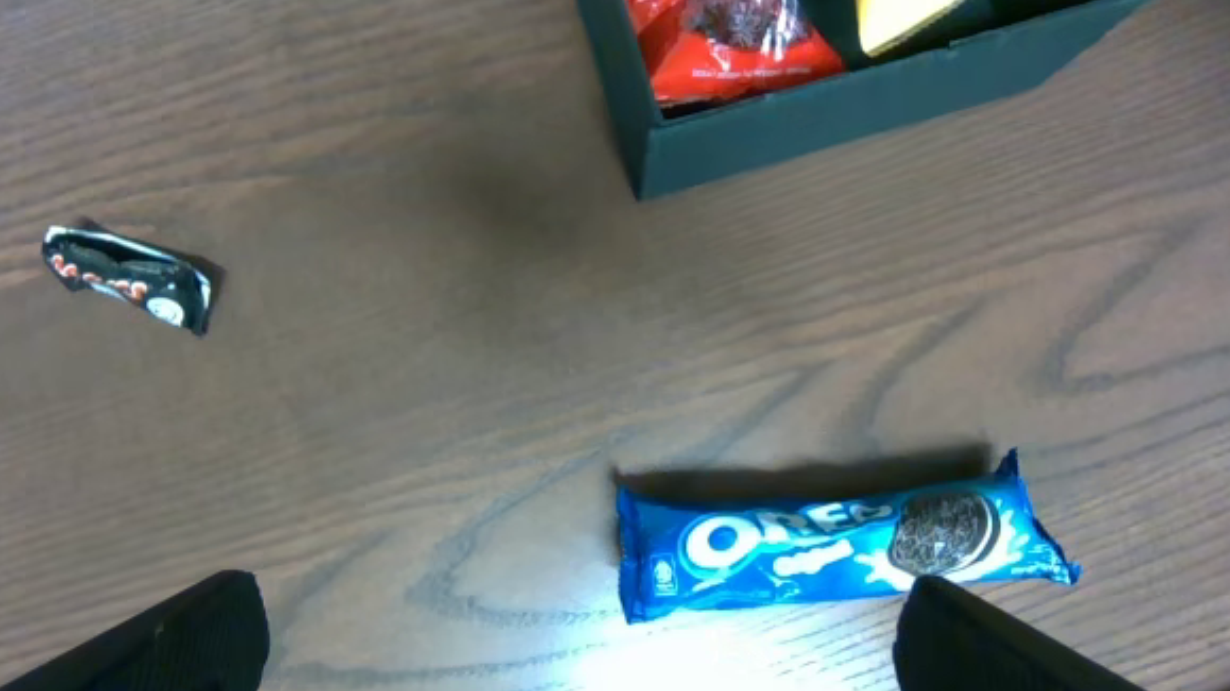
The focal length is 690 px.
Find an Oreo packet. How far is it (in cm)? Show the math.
Location: (723, 558)
Endpoints: (622, 553), (1033, 517)
Apparent span = √((1033 - 622)² + (553 - 517)²) = 413 px
Physical span ≈ 16.5 cm
Depth = focal length × physical span / apparent span = 690 × 16.5 / 413 = 27.6 cm
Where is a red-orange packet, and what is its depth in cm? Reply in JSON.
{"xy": [731, 45], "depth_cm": 28.2}
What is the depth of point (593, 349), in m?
0.329
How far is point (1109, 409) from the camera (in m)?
0.318
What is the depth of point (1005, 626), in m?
0.075
